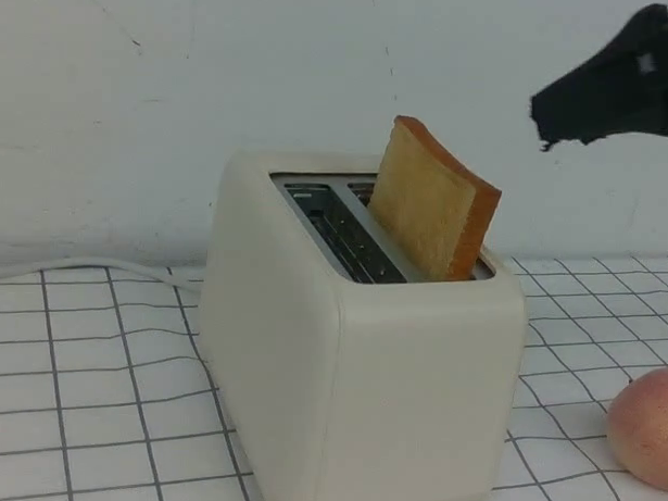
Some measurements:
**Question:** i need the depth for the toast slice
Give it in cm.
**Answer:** roughly 54.9 centimeters

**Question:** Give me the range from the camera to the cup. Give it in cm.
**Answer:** cup not visible

